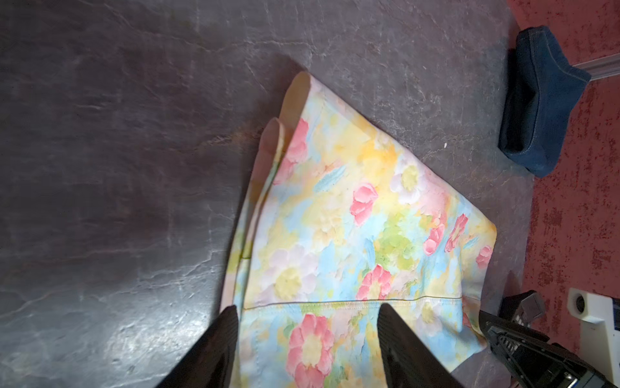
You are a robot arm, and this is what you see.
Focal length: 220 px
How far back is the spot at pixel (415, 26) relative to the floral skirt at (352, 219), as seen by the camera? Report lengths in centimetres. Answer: The gap is 6.4 cm.
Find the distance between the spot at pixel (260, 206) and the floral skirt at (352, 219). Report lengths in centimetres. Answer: It comes to 8.0 cm.
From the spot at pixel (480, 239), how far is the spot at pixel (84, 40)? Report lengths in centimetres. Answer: Looks like 42.7 cm.
